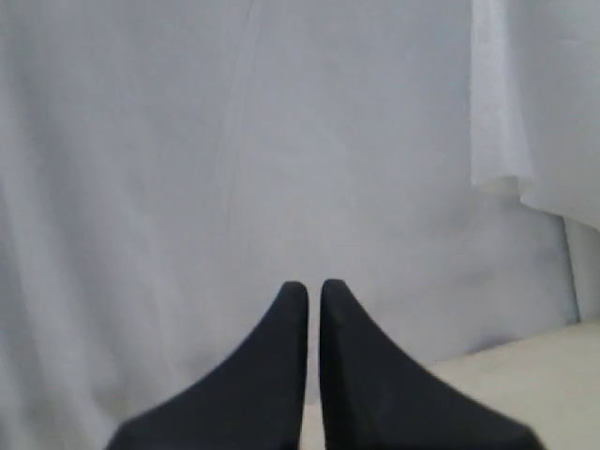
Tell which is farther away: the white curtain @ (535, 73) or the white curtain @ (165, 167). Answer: It's the white curtain @ (165, 167).
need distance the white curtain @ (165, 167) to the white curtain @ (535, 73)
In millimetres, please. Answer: It's about 544 mm.
